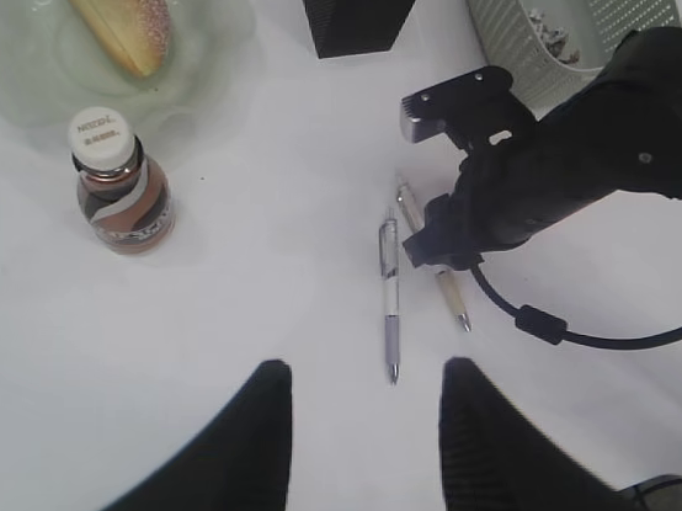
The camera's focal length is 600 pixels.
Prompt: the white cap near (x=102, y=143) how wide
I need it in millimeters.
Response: 31 millimeters.

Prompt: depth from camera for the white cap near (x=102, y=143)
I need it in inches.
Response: 12.7 inches.

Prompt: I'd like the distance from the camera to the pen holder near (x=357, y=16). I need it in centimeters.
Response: 49.7 centimeters.

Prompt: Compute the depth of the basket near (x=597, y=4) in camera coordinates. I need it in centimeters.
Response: 61.8 centimeters.

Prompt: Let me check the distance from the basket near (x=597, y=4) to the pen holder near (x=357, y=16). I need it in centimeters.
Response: 27.7 centimeters.

